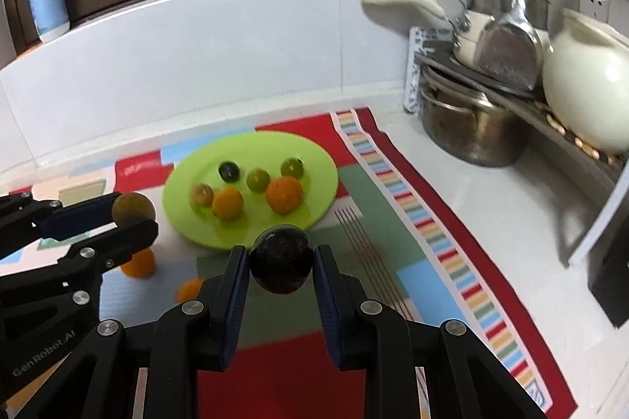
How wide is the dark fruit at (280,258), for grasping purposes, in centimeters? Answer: about 2.4 centimeters
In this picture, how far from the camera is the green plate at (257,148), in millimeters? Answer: about 414 millimeters
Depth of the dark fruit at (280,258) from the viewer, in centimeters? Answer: about 10.6 centimeters
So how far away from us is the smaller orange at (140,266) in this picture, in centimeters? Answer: about 25.0 centimeters
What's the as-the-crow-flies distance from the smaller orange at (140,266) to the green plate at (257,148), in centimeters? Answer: about 23.3 centimeters
